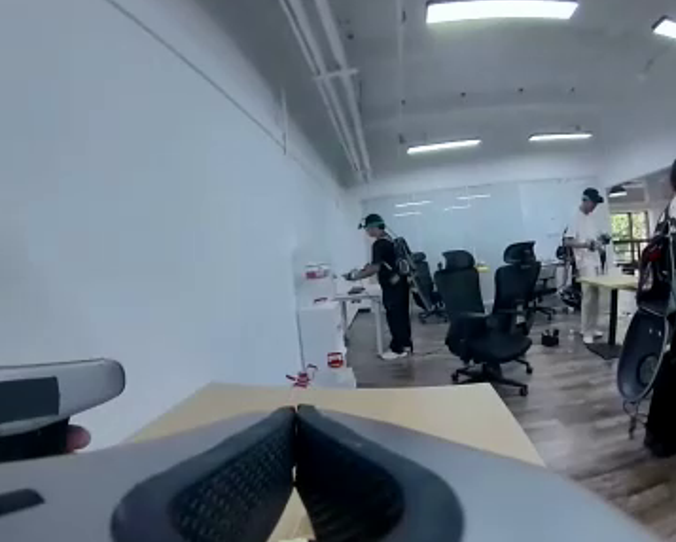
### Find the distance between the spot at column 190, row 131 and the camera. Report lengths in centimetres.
About 97.4 cm.

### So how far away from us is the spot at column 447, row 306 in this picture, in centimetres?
About 208.6 cm.

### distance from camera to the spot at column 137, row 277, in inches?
About 27.4 in.

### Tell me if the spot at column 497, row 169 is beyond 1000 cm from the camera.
No.

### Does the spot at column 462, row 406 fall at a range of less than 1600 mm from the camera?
Yes.

